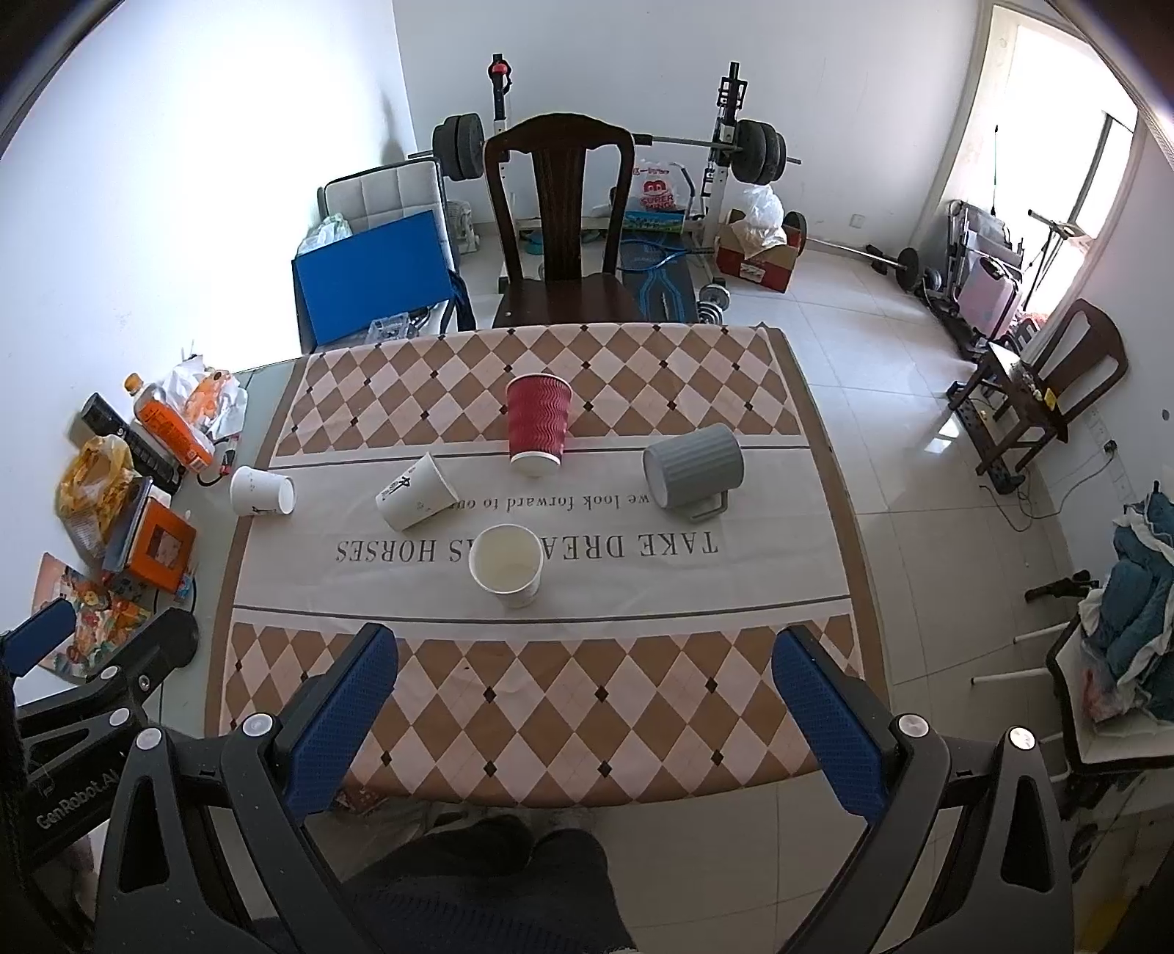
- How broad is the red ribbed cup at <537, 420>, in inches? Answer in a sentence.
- The real width of the red ribbed cup at <537, 420> is roughly 3.0in.
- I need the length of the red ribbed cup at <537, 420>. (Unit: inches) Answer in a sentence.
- The object referred to as the red ribbed cup at <537, 420> is roughly 5.1in long.
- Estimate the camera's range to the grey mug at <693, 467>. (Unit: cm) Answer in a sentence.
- From the lens, the grey mug at <693, 467> is about 50.5cm away.
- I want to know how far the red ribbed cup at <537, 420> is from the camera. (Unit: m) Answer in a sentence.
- The distance between the lens and the red ribbed cup at <537, 420> is 0.545m.
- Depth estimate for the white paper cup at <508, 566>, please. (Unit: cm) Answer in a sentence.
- The camera sees the white paper cup at <508, 566> at a depth of 49.4cm.
